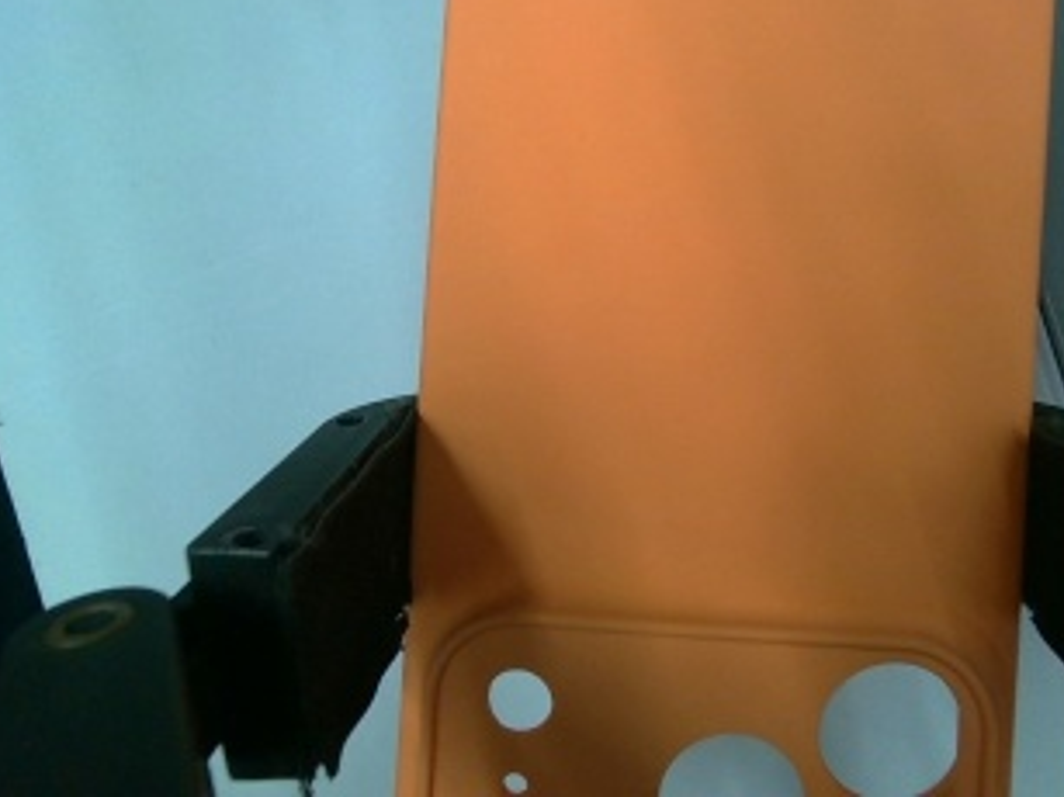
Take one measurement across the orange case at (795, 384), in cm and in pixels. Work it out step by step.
Real span ~ 6.4 cm
Edge pixels: (423, 363), (1028, 398)
Apparent span = sqrt((1028 - 423)**2 + (398 - 363)**2) = 606 px
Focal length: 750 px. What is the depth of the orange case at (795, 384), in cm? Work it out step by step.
Distance = focal length * real span / apparent span = 750 * 6.4 / 606 = 7.9 cm
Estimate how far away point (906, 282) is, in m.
0.08
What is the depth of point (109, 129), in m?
0.16
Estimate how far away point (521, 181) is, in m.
0.08
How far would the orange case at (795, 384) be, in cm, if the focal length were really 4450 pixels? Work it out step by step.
Distance = focal length * real span / apparent span = 4450 * 6.4 / 606 = 47.0 cm
